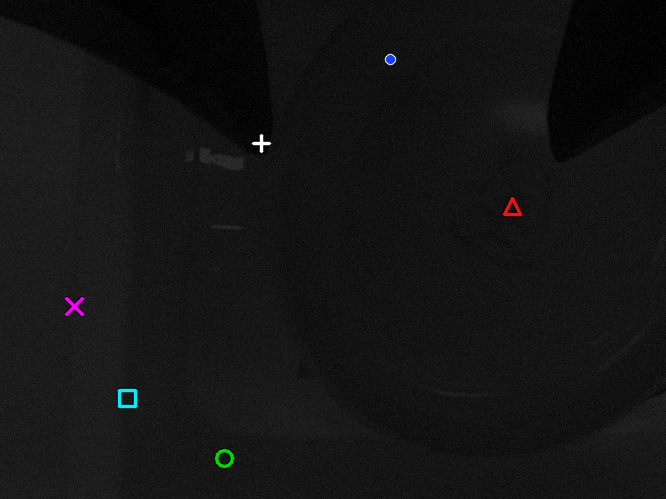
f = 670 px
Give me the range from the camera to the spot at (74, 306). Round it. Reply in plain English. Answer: That's 14 centimetres.
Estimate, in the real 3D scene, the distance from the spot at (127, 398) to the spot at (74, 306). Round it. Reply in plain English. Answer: ~2 centimetres
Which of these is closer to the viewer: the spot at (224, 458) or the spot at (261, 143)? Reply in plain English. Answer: The spot at (261, 143) is the nearer one.
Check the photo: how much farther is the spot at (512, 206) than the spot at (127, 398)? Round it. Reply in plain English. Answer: By about 12 centimetres.
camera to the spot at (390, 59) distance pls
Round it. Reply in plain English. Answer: Somewhere near 23 centimetres.
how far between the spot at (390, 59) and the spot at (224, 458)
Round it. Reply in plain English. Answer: My estimate is 17 centimetres.
